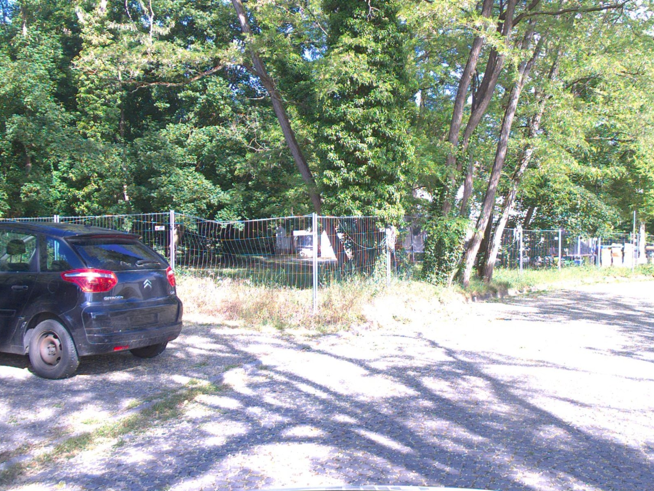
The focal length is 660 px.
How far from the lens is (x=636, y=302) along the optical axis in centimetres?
1815

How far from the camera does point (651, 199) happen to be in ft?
150

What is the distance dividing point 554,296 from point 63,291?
16.7 m

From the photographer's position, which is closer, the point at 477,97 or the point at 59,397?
the point at 59,397

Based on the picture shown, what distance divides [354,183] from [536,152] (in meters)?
5.71

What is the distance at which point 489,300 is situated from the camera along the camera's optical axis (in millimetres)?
18848

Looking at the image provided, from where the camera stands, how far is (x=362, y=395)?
678 cm

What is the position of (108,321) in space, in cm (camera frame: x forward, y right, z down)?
(721, -237, 79)

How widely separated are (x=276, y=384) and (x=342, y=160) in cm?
827

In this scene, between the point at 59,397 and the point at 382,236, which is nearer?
the point at 59,397

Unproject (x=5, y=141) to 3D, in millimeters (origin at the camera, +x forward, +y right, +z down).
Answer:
(28291, -13621, -4205)

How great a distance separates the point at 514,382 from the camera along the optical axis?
297 inches

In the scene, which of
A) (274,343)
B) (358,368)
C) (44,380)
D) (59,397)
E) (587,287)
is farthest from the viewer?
(587,287)

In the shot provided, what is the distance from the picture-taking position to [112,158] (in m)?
31.8

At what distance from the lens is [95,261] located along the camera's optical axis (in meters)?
7.50

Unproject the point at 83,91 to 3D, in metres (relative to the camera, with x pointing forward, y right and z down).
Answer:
(30.67, -11.21, -6.77)

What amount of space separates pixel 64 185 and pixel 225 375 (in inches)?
1277

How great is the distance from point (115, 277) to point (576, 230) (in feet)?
77.4

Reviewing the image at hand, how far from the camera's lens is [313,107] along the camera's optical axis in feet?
49.6

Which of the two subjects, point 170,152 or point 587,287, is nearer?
point 587,287

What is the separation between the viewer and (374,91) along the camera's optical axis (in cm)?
1444

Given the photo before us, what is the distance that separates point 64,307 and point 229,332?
4.30 m

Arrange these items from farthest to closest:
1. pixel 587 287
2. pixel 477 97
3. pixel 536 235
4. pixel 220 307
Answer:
pixel 536 235, pixel 587 287, pixel 477 97, pixel 220 307
